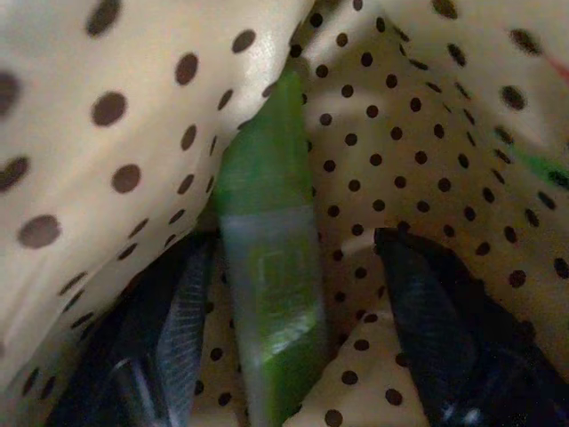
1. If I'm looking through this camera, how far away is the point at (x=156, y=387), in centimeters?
around 6.2 cm
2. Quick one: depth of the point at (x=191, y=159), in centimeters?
around 7.0 cm
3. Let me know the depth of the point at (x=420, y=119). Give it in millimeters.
around 100 mm
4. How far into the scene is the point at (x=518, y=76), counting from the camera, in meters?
around 0.061 m
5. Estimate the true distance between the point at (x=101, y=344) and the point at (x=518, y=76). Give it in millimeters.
around 87 mm
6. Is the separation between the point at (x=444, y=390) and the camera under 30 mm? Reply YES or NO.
NO
